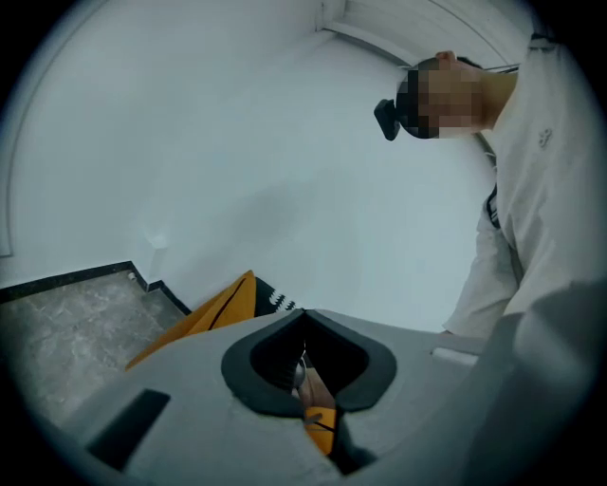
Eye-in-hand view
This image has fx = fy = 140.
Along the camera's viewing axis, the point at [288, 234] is 0.781m out.
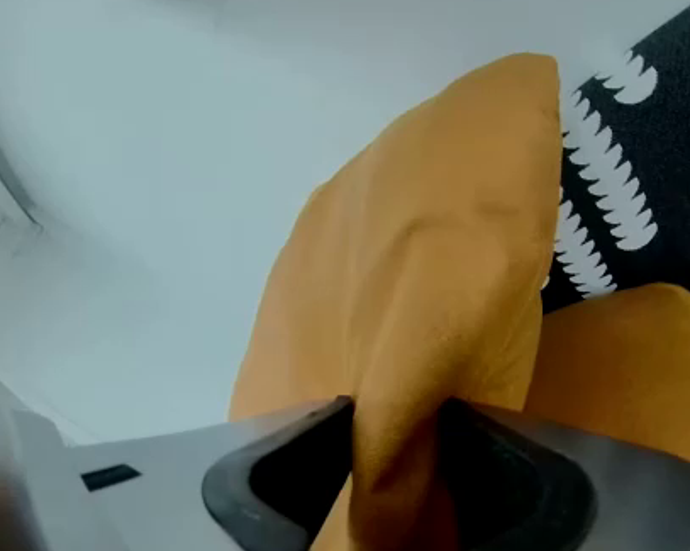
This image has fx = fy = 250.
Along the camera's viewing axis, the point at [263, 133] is 0.366m out.
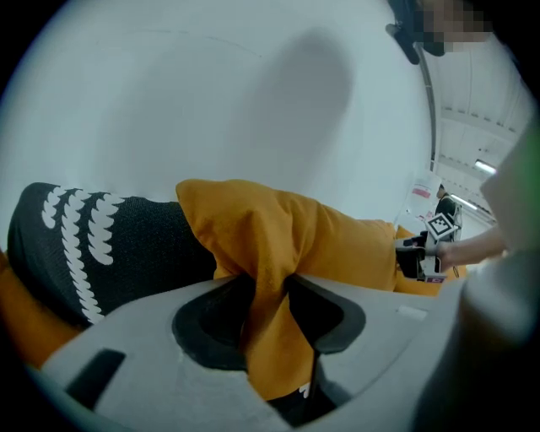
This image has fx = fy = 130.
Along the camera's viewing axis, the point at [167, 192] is 0.177m out.
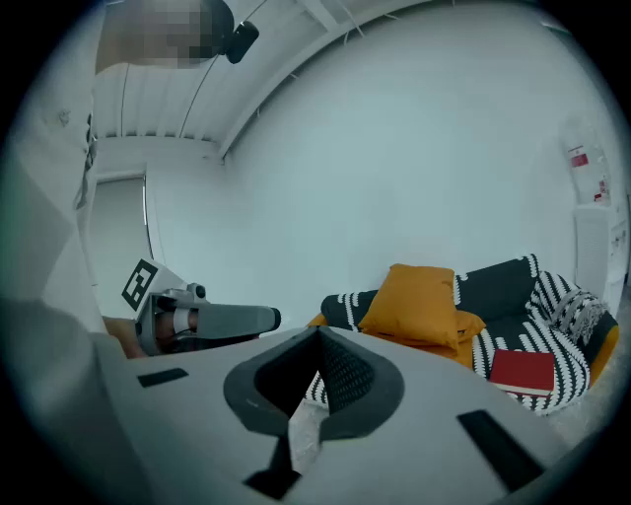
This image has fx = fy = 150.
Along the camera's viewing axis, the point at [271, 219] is 1.521m out.
